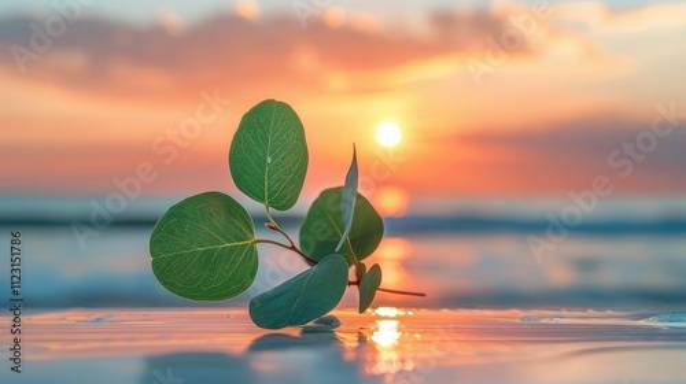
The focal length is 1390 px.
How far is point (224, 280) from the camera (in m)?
0.706
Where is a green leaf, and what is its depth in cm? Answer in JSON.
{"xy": [269, 155], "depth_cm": 71.1}
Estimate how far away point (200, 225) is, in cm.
69.6
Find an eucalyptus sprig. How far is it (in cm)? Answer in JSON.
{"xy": [229, 237], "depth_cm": 70.6}
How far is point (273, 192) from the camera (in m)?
0.719
